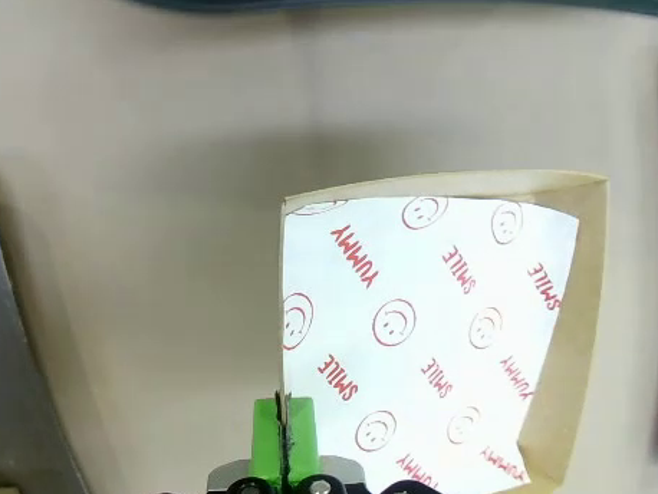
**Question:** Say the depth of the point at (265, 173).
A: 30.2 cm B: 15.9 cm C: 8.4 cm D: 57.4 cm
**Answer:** A

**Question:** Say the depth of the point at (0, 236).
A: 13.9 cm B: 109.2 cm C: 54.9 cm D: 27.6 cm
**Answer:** D

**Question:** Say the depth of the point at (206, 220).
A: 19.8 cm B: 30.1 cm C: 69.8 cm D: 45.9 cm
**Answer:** B

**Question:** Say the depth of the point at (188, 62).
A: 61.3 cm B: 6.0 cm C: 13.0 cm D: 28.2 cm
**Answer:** D

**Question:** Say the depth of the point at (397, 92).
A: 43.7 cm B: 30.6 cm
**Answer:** B

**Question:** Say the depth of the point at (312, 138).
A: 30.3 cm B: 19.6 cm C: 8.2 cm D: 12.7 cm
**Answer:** A

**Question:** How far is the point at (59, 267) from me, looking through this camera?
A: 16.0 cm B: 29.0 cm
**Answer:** B

